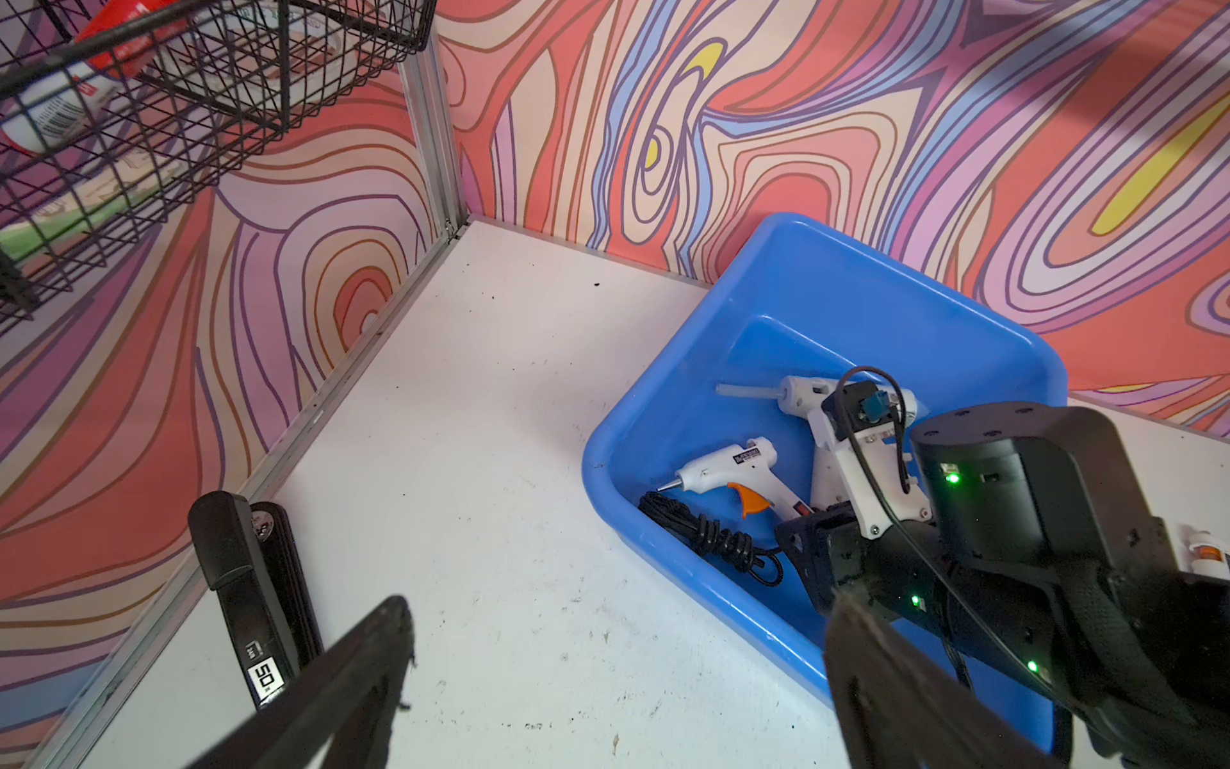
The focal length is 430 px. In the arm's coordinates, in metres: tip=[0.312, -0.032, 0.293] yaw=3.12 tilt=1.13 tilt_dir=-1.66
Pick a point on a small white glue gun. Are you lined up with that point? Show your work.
Small white glue gun: pixel (740, 468)
Spot straight below the gripper: (562, 697)
Error right in the image ≈ 0.153 m
Error up in the image ≈ 0.166 m
Image right, in the arm's axes = (cos(yaw), sin(yaw)) = (cos(3.12), sin(3.12)) = (-1.000, 0.022)
Image up, in the arm's axes = (-sin(yaw), cos(yaw)) = (-0.022, -1.000)
Move = error right × image right + error up × image up = 0.153 × (-1.000, 0.022) + 0.166 × (-0.022, -1.000) = (-0.157, -0.163) m
Goal = tip + move = (0.312, -0.032) + (-0.157, -0.163) = (0.155, -0.195) m
Length of the move = √((-0.157)² + (-0.163)²) = 0.226 m
Lined up (within 0.02 m)? 0.226 ≥ 0.02, so no
